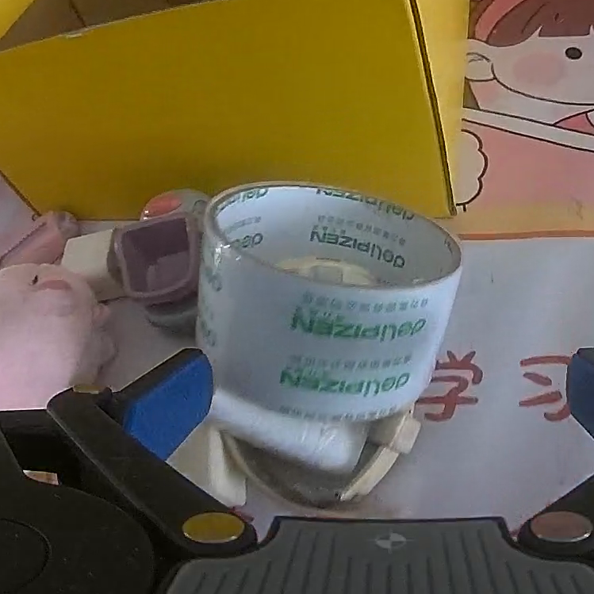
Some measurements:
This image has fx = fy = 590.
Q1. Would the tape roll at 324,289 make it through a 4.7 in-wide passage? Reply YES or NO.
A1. YES

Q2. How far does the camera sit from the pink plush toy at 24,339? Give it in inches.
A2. 7.6 in, roughly.

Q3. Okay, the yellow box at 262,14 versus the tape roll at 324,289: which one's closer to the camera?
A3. The tape roll is in front.

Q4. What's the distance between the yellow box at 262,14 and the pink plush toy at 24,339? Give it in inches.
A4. Somewhere around 5.9 in.

